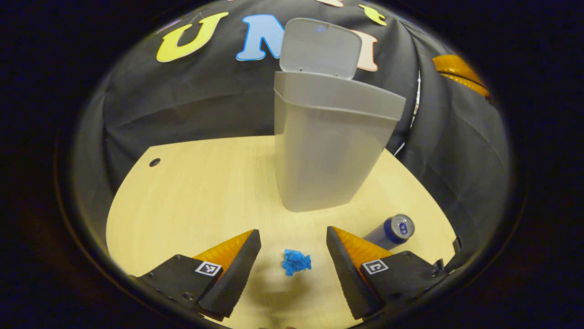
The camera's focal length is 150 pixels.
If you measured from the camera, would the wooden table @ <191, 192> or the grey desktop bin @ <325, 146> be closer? the grey desktop bin
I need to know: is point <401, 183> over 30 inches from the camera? no
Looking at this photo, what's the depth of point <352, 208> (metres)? 0.399 metres
